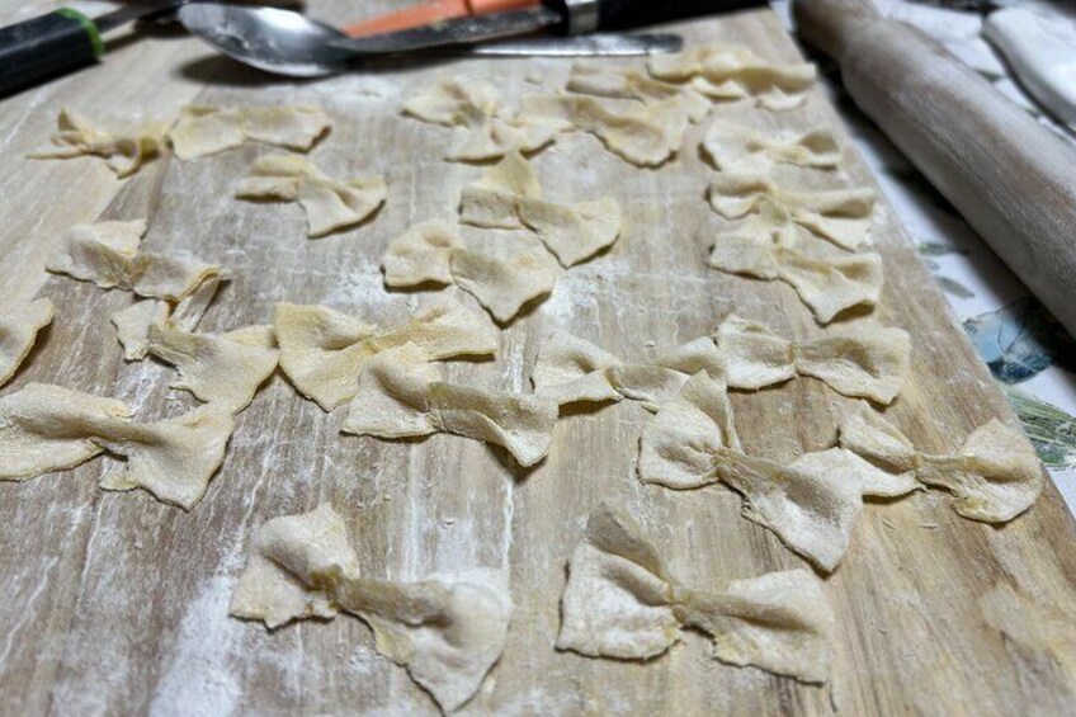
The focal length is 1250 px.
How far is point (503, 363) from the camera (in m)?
0.30
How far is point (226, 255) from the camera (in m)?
0.32
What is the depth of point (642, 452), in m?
0.28
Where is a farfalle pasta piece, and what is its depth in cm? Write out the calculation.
Position in the image: (664, 607)
Opposite edges: (567, 581), (831, 640)
Apparent span = √((831 − 567)² + (640 − 581)²) = 271 px
Real span ≈ 5.3 cm
Distance from the camera = focal length × real span ÷ apparent span = 1250 × 5.3 ÷ 271 = 24.4 cm
